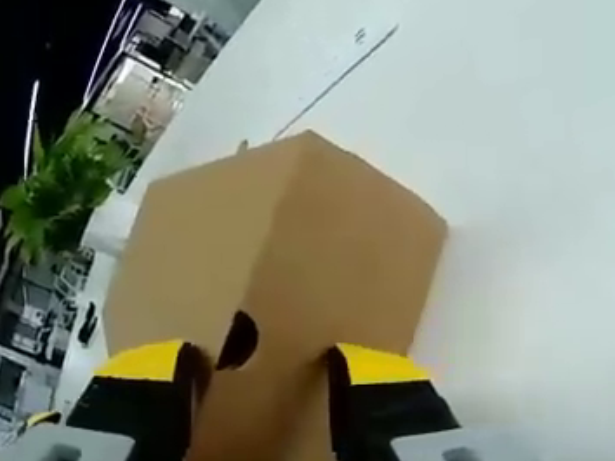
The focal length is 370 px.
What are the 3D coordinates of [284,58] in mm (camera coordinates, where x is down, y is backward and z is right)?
(-250, -493, -28)

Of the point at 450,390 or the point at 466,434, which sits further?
the point at 450,390

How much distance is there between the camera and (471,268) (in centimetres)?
16.5

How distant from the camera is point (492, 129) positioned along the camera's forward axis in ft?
0.600

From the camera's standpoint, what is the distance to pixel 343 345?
12.0 centimetres

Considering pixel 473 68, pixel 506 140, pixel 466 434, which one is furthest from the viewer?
pixel 473 68

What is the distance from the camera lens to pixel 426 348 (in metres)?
0.164

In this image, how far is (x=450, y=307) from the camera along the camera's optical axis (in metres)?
0.164

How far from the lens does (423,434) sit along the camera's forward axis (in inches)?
2.69

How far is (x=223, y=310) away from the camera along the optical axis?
0.377 feet

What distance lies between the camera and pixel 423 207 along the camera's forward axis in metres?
0.162

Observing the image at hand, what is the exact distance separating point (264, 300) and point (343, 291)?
3.2 centimetres

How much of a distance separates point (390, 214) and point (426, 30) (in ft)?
0.668

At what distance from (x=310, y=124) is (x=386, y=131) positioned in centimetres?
11.2

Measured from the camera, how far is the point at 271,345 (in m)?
0.116

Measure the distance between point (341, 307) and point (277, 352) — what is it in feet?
0.097

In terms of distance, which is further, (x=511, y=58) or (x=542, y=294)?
(x=511, y=58)

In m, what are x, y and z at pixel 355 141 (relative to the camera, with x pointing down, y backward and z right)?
(-0.068, -0.279, 0.039)

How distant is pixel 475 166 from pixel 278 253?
12.8 cm

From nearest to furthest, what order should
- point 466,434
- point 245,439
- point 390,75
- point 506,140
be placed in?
point 466,434
point 245,439
point 506,140
point 390,75

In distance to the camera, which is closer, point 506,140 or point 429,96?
point 506,140

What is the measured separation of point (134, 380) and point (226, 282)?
0.046 meters

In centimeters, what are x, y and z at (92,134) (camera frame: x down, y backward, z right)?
(-19.7, -66.2, -45.2)
